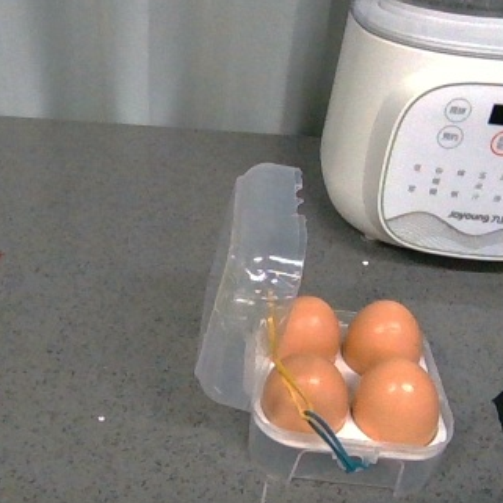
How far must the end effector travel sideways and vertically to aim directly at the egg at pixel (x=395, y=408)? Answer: 8.6 centimetres to the right, 13.5 centimetres down
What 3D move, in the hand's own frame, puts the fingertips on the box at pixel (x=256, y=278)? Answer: 1.7 centimetres to the right, 6.2 centimetres down, 13.4 centimetres forward
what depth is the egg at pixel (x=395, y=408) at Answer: 28.8 centimetres
